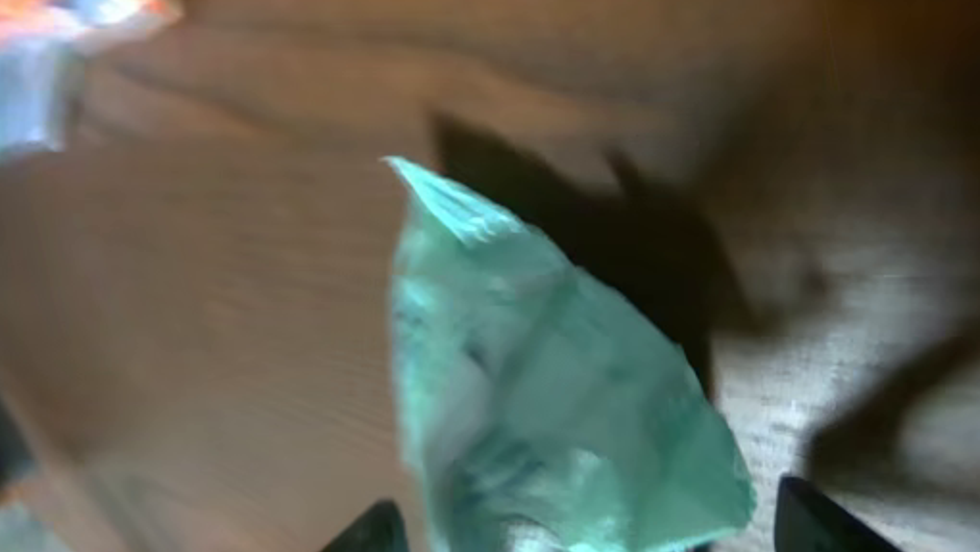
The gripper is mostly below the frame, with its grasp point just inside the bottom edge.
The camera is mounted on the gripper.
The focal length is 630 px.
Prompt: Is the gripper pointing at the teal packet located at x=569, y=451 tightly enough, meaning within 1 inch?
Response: Yes

